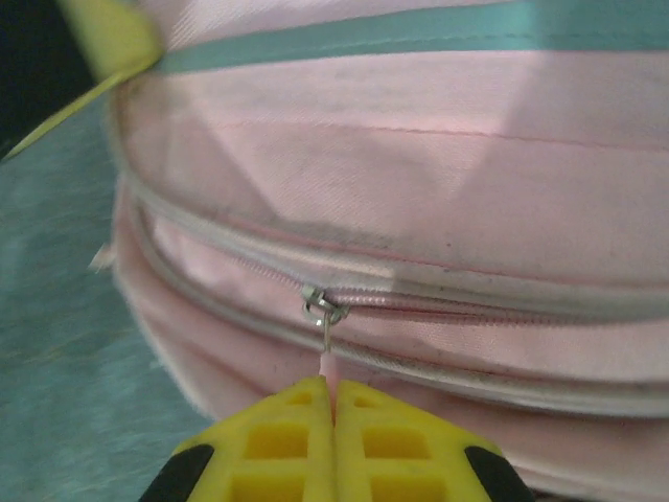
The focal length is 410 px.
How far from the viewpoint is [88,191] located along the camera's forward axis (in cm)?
29.7

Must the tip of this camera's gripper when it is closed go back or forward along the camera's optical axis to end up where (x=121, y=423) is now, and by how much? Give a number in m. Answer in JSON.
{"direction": "forward", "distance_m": 0.148}

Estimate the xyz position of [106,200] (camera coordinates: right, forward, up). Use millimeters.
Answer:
(-165, 287, 33)

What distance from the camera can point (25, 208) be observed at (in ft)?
1.07

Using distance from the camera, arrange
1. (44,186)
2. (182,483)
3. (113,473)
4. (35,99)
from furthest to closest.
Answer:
(44,186) → (113,473) → (35,99) → (182,483)

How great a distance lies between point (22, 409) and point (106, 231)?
0.444 ft

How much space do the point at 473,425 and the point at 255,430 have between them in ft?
0.26

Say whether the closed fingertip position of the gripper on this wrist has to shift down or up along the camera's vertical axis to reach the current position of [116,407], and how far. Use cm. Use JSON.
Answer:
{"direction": "down", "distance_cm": 6.2}

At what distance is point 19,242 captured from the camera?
32.0 cm

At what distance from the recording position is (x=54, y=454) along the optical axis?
0.848 feet

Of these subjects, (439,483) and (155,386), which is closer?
(439,483)

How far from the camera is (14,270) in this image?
315 mm

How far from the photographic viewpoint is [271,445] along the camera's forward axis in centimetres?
7.2

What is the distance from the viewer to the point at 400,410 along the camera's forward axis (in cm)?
7.6

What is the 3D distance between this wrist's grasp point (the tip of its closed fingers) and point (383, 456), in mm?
22

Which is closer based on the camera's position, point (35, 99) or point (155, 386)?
point (35, 99)

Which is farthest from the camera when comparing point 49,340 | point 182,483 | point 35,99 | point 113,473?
point 49,340

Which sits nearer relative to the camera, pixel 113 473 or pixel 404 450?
pixel 404 450

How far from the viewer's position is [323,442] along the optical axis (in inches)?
2.58

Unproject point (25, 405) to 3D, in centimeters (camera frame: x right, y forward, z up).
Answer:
(-21.6, 27.9, -10.9)

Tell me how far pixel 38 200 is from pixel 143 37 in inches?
9.68

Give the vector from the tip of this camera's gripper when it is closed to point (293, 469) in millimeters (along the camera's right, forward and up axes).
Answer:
(-7, -34, 3)

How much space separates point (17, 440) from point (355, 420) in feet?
1.04

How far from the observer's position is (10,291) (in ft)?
1.02

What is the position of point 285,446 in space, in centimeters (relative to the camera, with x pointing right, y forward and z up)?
(-0.9, 7.3, -3.5)

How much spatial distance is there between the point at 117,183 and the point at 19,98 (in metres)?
0.18

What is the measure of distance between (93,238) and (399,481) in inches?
11.49
